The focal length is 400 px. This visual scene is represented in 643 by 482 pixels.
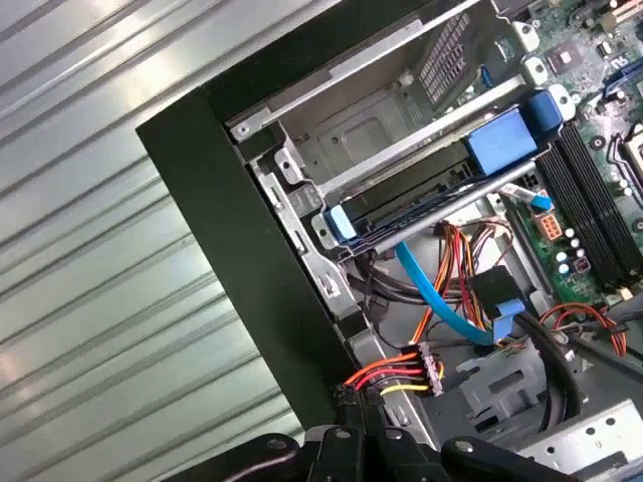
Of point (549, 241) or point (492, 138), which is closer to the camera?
point (492, 138)

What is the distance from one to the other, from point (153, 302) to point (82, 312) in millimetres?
67

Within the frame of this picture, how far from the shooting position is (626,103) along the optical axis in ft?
0.964

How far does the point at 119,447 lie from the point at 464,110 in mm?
404

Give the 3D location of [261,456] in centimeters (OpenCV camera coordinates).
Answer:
(-1.5, 5.3, 10.0)

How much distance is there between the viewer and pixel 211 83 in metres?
0.169

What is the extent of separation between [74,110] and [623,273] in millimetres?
467

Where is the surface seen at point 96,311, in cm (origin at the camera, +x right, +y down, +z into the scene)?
(-20.5, 6.0, 36.0)

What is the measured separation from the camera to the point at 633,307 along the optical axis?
29.1cm

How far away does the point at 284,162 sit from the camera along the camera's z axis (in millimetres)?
177

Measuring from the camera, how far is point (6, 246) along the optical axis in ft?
1.174

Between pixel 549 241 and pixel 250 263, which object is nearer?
pixel 250 263

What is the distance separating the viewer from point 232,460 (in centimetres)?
9.7

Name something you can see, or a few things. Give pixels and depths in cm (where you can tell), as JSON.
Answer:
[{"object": "metal cage", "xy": [382, 132]}, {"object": "disk", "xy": [347, 222], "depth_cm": 17.6}]

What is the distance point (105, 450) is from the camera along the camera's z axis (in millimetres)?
369

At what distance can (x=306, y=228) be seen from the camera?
18.5 cm

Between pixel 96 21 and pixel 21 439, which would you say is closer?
pixel 96 21

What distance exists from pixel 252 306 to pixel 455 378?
193 millimetres
